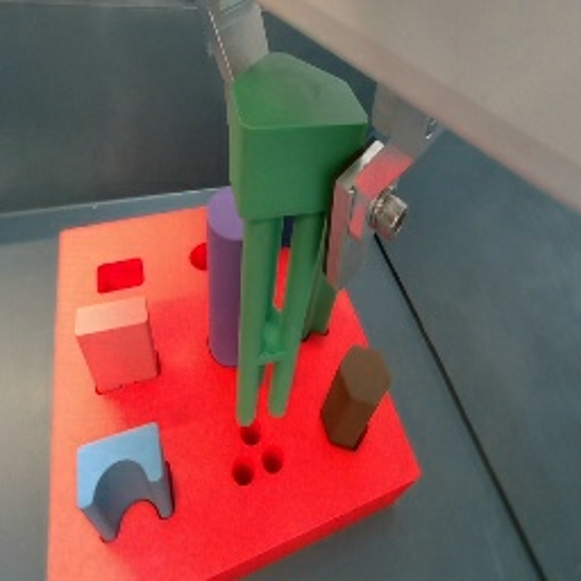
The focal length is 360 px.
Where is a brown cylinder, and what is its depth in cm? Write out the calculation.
Location: (352, 398)
Edge pixels: (332, 384), (375, 408)
Size in the image = √((375 - 332)² + (408 - 384)²) = 49 px
Physical size ≈ 3.0 cm
Depth = focal length × physical size / size in the image = 360 × 3.0 / 49 = 22.0 cm
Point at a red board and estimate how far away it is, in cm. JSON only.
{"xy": [69, 255], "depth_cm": 29.0}
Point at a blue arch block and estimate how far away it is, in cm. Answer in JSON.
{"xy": [128, 482], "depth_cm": 19.2}
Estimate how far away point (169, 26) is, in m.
0.342
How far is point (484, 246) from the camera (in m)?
0.344
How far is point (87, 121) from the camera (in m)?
0.354
